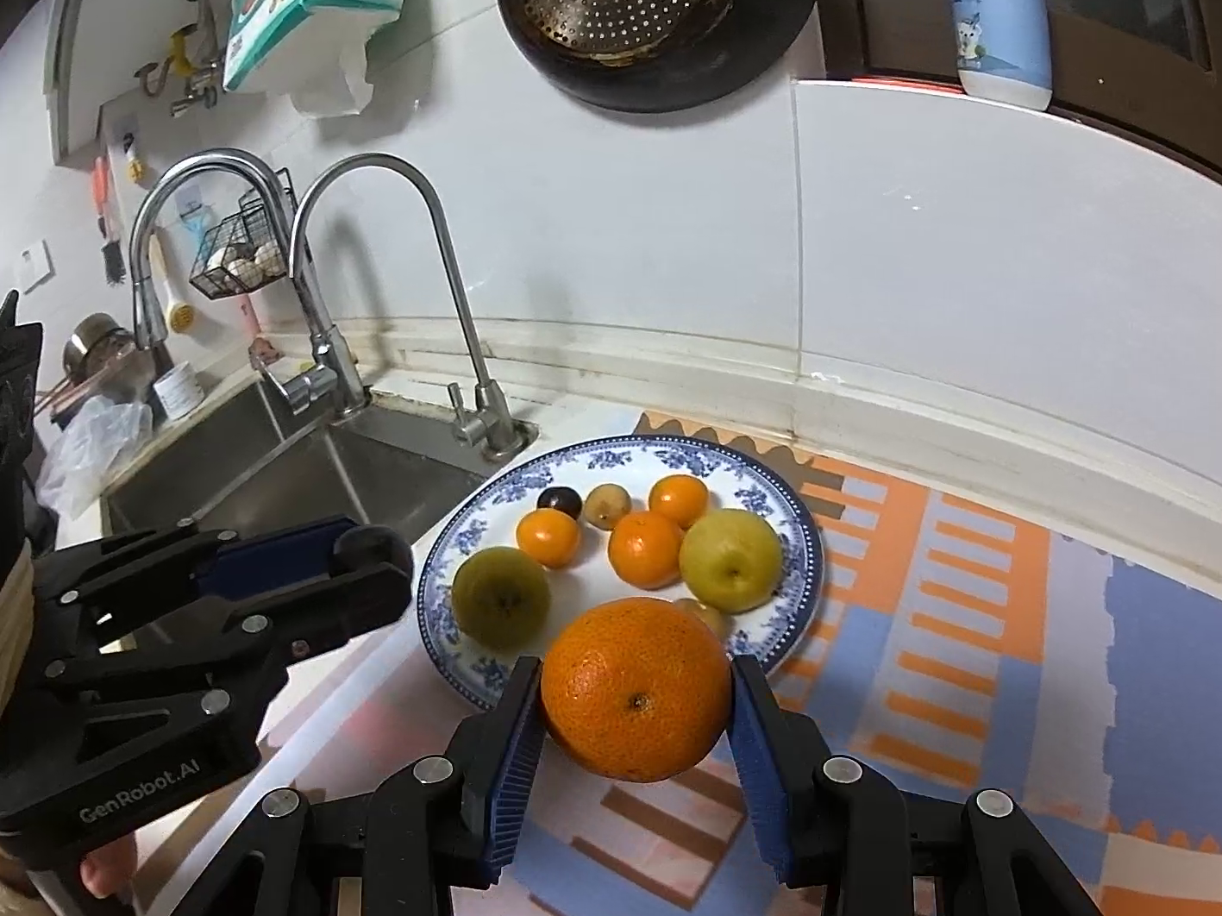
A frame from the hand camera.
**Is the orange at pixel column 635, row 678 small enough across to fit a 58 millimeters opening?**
yep

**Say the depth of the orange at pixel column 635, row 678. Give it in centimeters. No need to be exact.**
Around 10 centimeters.

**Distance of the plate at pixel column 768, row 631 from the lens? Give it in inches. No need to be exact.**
I'd say 9 inches.

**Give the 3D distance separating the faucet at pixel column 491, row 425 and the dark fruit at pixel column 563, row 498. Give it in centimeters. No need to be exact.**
That's roughly 14 centimeters.

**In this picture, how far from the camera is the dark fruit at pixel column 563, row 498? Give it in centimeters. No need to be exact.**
Around 31 centimeters.

